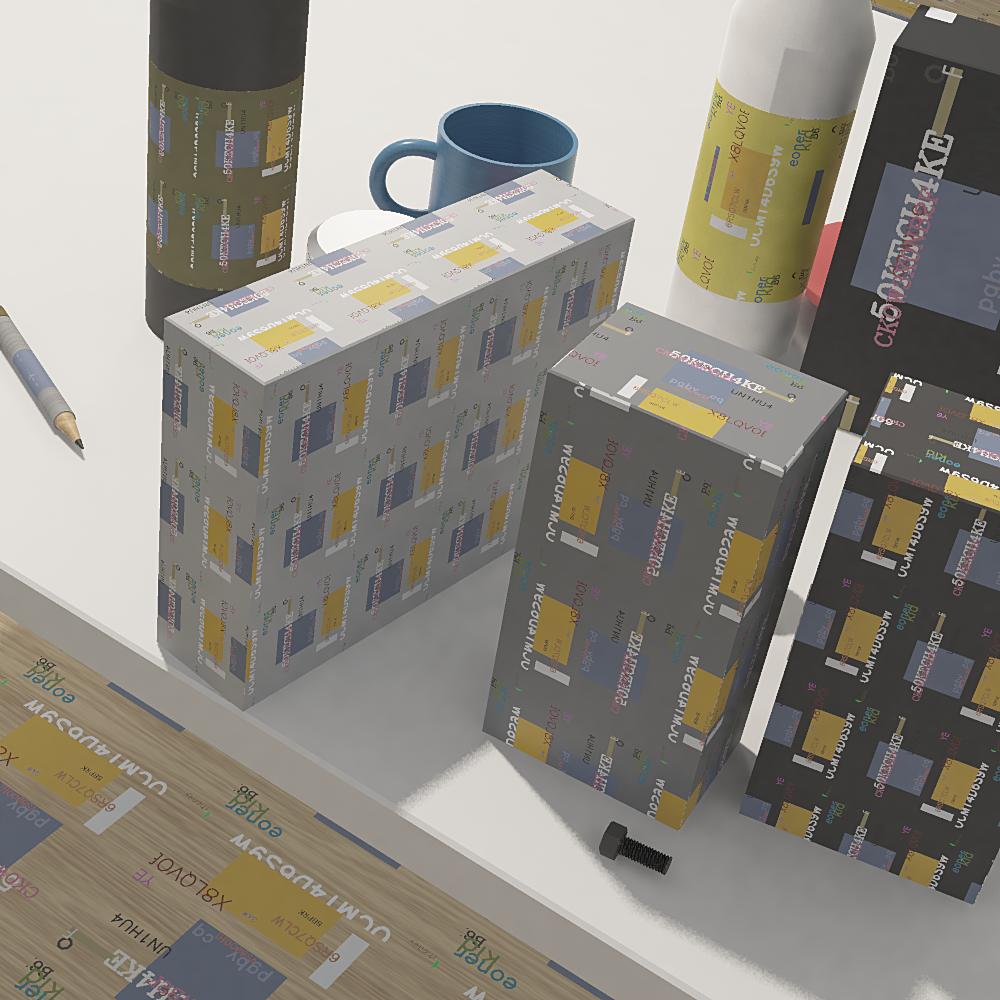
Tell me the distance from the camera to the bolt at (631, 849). 0.669 metres
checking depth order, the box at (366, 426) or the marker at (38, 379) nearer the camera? the box
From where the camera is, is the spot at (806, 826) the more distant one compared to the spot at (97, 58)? no
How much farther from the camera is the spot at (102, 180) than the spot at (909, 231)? 0.182 metres
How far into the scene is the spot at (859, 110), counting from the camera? 1.290 metres
